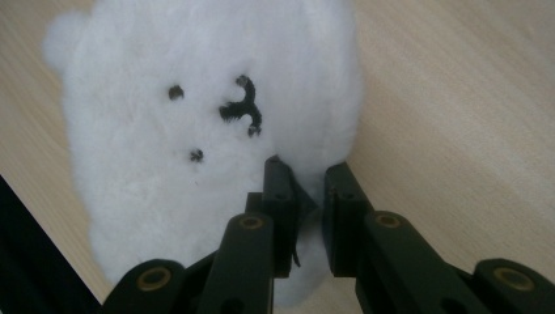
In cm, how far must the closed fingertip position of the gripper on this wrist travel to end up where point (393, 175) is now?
4.1

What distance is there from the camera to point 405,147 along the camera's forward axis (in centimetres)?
11.7

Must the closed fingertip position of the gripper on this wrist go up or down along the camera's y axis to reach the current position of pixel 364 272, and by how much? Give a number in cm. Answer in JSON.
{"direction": "down", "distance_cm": 2.2}

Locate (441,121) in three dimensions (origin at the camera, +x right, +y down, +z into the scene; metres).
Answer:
(0.066, -0.014, 0.113)

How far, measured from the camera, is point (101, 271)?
6.38 inches

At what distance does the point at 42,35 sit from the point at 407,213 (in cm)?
21.6

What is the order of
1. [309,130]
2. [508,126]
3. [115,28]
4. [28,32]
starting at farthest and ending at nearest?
[28,32] → [115,28] → [508,126] → [309,130]

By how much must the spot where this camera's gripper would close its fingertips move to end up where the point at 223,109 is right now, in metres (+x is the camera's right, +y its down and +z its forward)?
(-0.031, -0.026, 0.003)

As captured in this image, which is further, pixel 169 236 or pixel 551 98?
pixel 169 236

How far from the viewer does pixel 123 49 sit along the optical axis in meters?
0.131

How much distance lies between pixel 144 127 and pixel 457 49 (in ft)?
0.452

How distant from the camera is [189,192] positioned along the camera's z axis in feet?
0.433

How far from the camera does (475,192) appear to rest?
0.111 m

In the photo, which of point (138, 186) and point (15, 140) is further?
point (15, 140)

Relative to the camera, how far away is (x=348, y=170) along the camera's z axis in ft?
0.290

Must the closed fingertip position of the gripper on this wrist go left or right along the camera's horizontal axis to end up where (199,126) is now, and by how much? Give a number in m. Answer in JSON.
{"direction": "left", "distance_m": 0.042}

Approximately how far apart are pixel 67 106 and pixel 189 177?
81 mm

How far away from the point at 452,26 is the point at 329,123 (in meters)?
0.072

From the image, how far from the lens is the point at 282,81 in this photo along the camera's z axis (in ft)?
0.292

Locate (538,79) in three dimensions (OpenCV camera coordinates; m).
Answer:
(0.096, -0.029, 0.104)

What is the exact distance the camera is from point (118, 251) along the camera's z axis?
0.492 feet

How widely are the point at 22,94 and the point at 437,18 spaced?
0.226 meters

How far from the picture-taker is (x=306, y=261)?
0.339ft

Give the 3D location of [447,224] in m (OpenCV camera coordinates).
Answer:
(0.069, 0.027, 0.115)

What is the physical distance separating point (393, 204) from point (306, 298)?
53 mm

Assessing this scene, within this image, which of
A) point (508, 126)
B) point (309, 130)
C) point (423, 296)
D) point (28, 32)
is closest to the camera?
point (423, 296)

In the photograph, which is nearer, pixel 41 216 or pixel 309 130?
pixel 309 130
